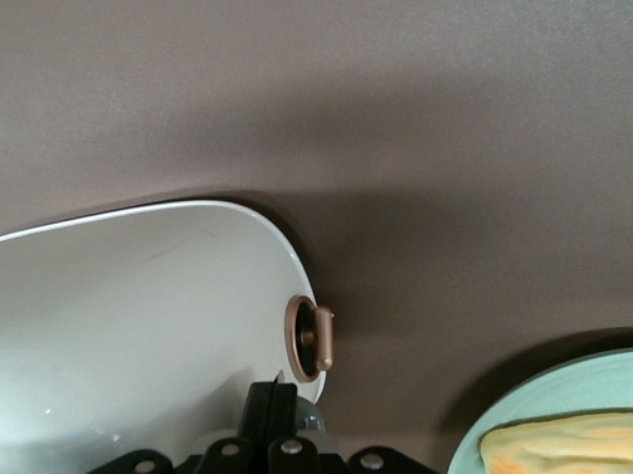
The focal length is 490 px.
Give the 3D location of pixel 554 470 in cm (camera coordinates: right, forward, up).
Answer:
(11.1, 22.7, -11.0)

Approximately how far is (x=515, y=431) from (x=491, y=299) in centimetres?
7.0

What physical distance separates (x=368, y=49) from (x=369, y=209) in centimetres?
7.4

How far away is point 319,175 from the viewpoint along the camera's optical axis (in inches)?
9.48

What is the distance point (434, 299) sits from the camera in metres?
0.247

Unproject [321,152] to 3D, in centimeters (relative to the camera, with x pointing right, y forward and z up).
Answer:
(0.2, 23.7, 4.1)

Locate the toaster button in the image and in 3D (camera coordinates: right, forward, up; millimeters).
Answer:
(306, 410), at (-3, 138, -50)

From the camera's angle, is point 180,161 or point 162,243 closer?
point 162,243

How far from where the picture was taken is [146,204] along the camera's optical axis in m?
0.265

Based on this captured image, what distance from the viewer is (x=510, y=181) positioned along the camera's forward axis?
0.723ft

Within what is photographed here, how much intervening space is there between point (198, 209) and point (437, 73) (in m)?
0.130

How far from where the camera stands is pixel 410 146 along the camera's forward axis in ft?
0.741

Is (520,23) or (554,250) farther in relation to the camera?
(554,250)

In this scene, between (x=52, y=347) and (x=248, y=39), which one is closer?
(x=52, y=347)

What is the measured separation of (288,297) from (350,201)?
5.7cm

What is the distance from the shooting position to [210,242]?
21.4 centimetres

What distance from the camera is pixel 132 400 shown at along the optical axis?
137mm

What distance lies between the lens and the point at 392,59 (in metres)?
0.216
